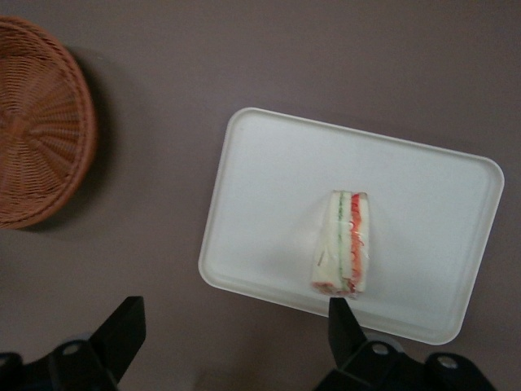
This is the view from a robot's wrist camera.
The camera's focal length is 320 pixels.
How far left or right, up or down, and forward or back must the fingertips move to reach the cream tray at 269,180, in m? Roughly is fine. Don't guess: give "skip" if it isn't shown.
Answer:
right: 0.02; up: 0.03; forward: 0.30
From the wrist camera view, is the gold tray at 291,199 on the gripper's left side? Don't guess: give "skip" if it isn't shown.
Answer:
skip
